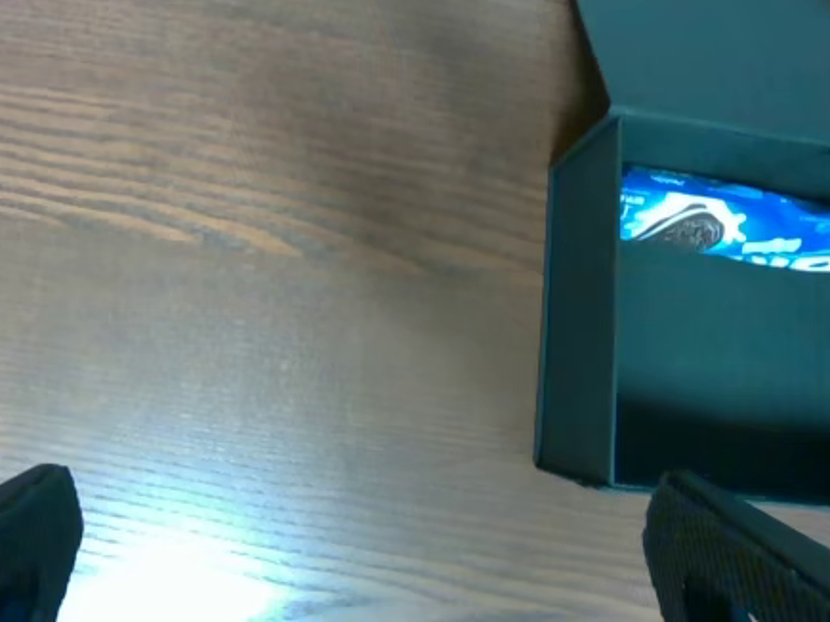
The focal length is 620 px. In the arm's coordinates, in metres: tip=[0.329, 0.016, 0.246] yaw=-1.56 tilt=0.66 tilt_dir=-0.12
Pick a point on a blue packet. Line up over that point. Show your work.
Blue packet: pixel (716, 218)
Going straight down, the gripper lands at: (306, 430)
Error right in the image ≈ 0.217 m
Error up in the image ≈ 0.115 m
Image right, in the arm's axes = (cos(yaw), sin(yaw)) = (cos(-1.56), sin(-1.56)) = (0.011, -1.000)
Image up, in the arm's axes = (-sin(yaw), cos(yaw)) = (1.000, 0.011)
Move = error right × image right + error up × image up = 0.217 × (0.011, -1.000) + 0.115 × (1.000, 0.011) = (0.117, -0.216) m
Goal = tip + move = (0.329, 0.016) + (0.117, -0.216) = (0.446, -0.200) m
Length of the move = √(0.117² + (-0.216)²) = 0.246 m
Already lined up (within 0.02 m)? 0.246 ≥ 0.02, so no
